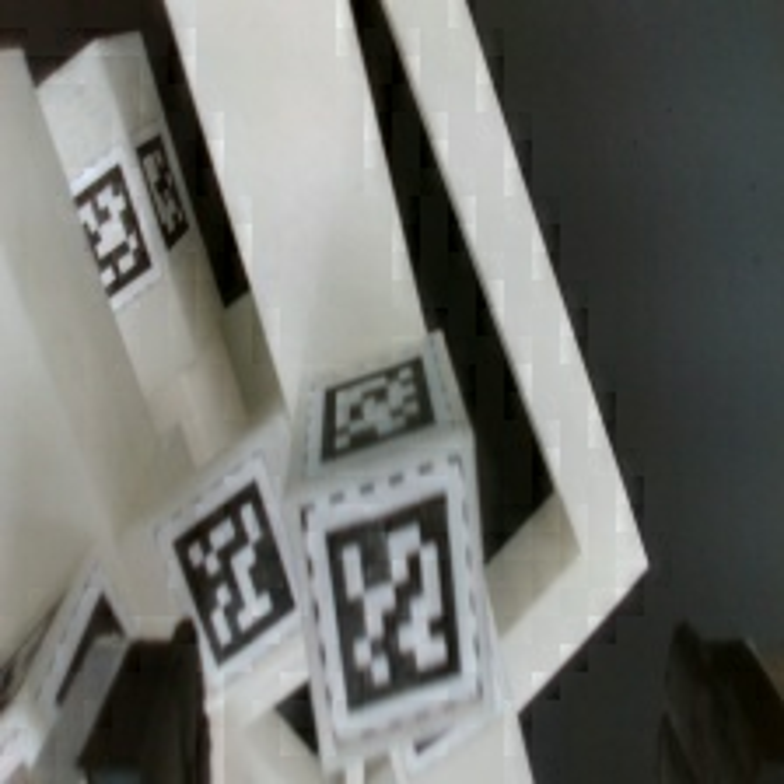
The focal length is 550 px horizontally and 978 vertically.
the cube at (386, 509) span across: 3.1 centimetres
sensor-to-cube at (386, 509) distance: 9.1 centimetres
